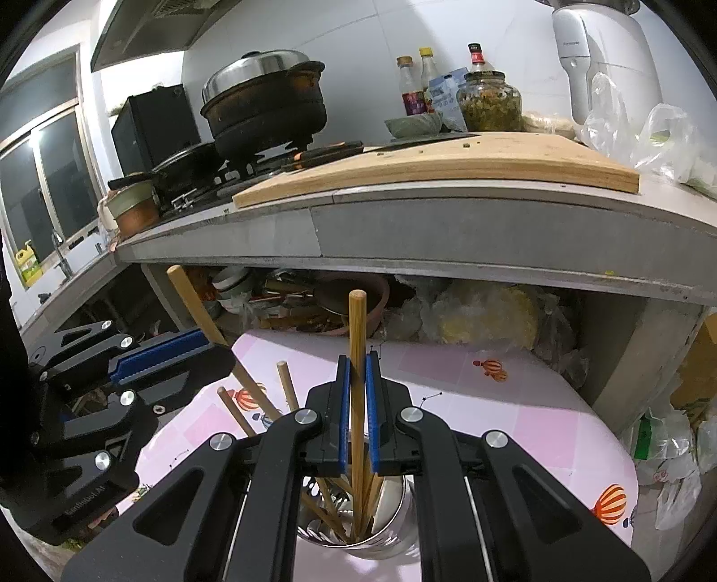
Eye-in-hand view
From the camera, how far is the spot at pixel column 406, row 455? 2.7 inches
camera to the spot at pixel column 510, row 166 distance pls 6.7 inches
For this image, is the spot at pixel column 184, row 258 less than 34 inches away from the camera? yes
